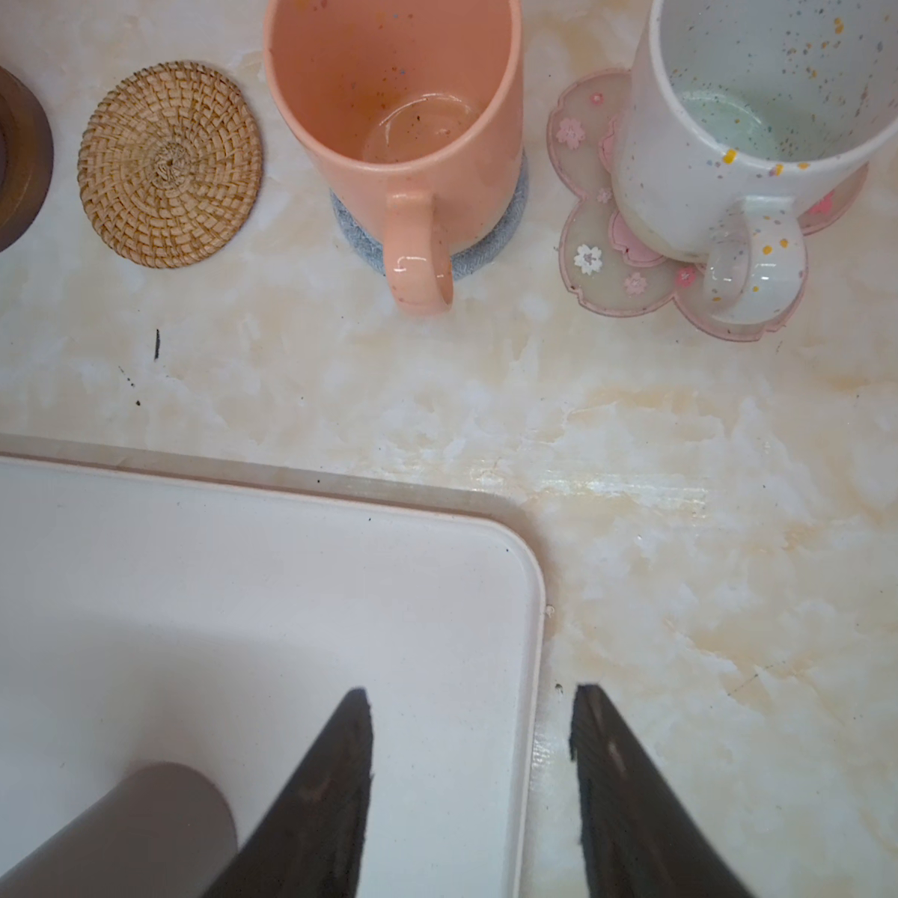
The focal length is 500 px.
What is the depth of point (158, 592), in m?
0.269
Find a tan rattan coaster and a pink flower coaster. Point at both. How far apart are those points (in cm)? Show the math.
Tan rattan coaster: pixel (172, 166), depth ~ 28.0 cm
Pink flower coaster: pixel (621, 278), depth ~ 25.5 cm
Offset in the image plane ~ 25.2 cm
Depth offset = 28.0 - 25.5 = 2.5 cm
Total distance = sqrt(offset in the image plane**2 + depth offset**2) = sqrt(25.2**2 + 2.5**2) = 25.3 cm
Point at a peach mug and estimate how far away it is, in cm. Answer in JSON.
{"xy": [396, 79], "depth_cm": 24.3}
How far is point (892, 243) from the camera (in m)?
0.244
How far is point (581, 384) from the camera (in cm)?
25.5
